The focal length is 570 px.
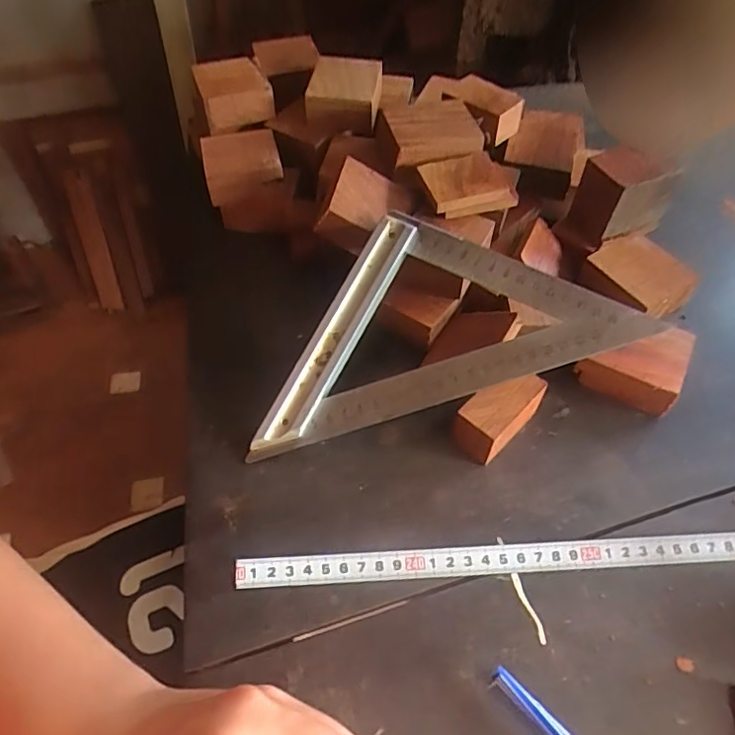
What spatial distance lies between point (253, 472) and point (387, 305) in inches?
5.61

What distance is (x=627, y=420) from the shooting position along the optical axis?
1.230 ft

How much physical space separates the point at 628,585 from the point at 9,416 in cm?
148.3

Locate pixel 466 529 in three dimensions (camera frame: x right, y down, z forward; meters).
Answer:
(0.057, 0.093, 0.330)

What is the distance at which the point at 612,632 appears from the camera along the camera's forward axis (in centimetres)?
30.1

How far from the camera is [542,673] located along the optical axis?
29.0cm

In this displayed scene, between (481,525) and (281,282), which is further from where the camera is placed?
(281,282)

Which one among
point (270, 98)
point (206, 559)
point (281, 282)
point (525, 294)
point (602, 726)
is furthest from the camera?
point (281, 282)

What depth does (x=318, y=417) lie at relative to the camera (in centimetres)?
35.6

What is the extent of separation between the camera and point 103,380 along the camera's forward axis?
1.44m

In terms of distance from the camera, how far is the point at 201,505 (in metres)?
0.34

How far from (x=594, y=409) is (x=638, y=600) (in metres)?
0.12

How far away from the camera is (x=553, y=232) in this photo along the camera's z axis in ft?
1.42

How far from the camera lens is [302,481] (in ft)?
1.16

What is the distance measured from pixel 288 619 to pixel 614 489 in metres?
0.21

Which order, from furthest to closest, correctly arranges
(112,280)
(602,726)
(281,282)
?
(112,280)
(281,282)
(602,726)

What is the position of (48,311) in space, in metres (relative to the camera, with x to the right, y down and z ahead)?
(-0.863, -0.151, 1.546)

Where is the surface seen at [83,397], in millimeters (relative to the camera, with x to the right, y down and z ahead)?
(-710, 75, 1428)

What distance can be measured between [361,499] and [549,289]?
0.573ft

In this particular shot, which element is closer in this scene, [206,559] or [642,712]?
[642,712]

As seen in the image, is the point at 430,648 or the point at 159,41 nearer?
the point at 430,648

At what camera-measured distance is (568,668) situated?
0.955ft

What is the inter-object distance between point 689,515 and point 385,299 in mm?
228
